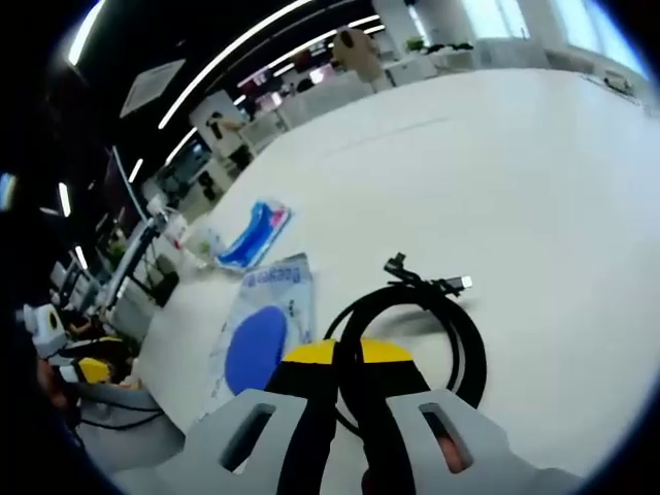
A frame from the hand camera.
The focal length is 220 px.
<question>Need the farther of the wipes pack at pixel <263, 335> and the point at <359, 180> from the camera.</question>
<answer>The point at <359, 180></answer>
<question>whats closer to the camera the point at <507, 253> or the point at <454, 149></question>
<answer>The point at <507, 253></answer>
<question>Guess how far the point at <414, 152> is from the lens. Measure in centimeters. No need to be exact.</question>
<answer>31 cm</answer>
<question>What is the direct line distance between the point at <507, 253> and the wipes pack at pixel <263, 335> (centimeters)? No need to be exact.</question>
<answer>23 cm</answer>
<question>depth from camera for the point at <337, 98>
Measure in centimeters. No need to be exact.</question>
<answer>94 cm</answer>
